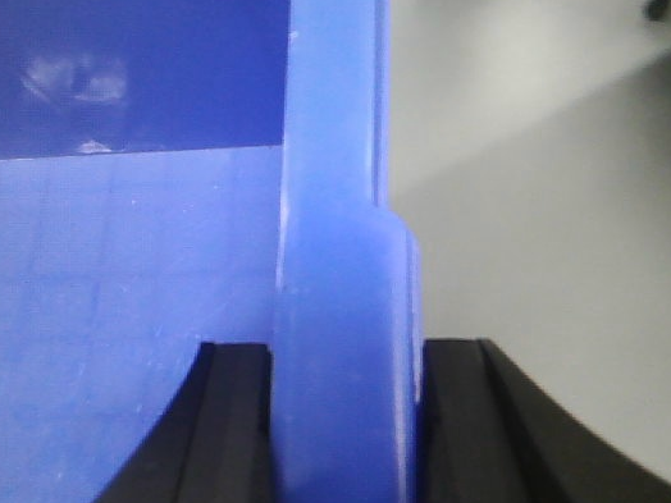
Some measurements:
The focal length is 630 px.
Q: How far is pixel (224,115) beyond pixel (314,37) as seen from the camera in centimetres? No need to be exact. Say it as you would aloud.
A: Eighteen centimetres
Q: how far away is pixel (338,471) from pixel (314,37)
Use centimetres. No need to be exact. Say it as you would aloud.
A: Seven centimetres
Q: Tell me the distance from the camera to pixel (237,472). Use centimetres. No need to be exact. Say it as you would aloud.
A: Eight centimetres
Q: How far from the camera would you say pixel (1,250) is in centimetres? No need to be exact. Say it as you would aloud.
A: Thirty centimetres
Q: Need to know the nearer one: pixel (137,324) or pixel (338,471).
A: Pixel (338,471)
Q: depth of pixel (355,138)
Use centimetres. No need to be exact. Say it as you would aloud.
A: Ten centimetres
